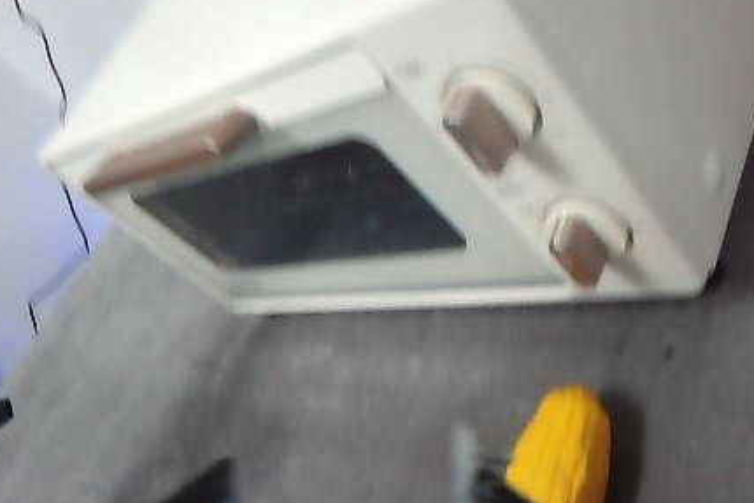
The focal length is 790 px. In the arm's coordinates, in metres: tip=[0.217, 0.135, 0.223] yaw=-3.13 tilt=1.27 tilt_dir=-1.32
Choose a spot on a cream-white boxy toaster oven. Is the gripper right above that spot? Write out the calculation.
Cream-white boxy toaster oven: pixel (363, 107)
Where the gripper would land: below the picture
Error right in the picture ~ -0.023 m
Error up in the picture ~ 0.212 m
Picture right, in the arm's axes = (cos(yaw), sin(yaw)) = (cos(-3.13), sin(-3.13)) = (-1.000, -0.012)
Picture up, in the arm's axes = (-sin(yaw), cos(yaw)) = (0.012, -1.000)
Move = error right * picture right + error up * picture up = -0.023 * (-1.000, -0.012) + 0.212 * (0.012, -1.000) = (0.026, -0.212) m
Target = tip + move = (0.217, 0.135) + (0.026, -0.212) = (0.243, -0.077) m
Length of the move = sqrt(0.026**2 + (-0.212)**2) = 0.214 m
Lined up (within 0.02 m)? 0.214 >= 0.02, so no
